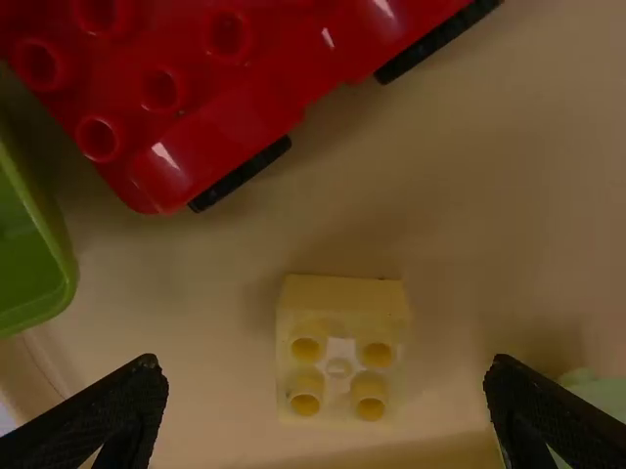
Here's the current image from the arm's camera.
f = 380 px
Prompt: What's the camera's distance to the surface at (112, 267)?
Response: ~112 millimetres

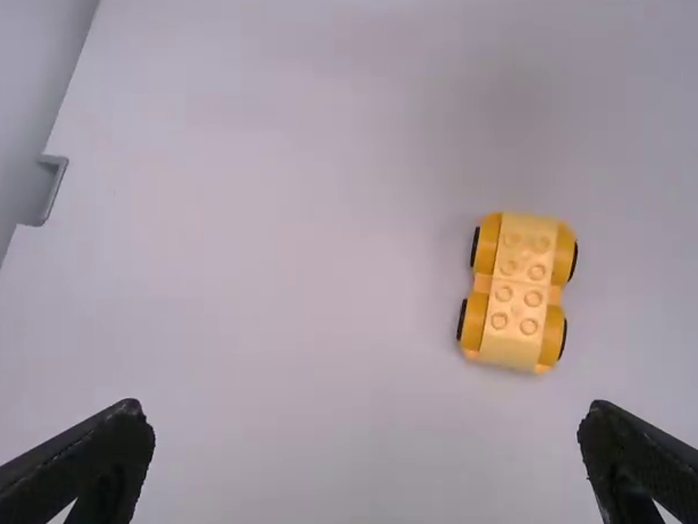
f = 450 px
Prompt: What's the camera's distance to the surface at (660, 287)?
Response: ~268 millimetres

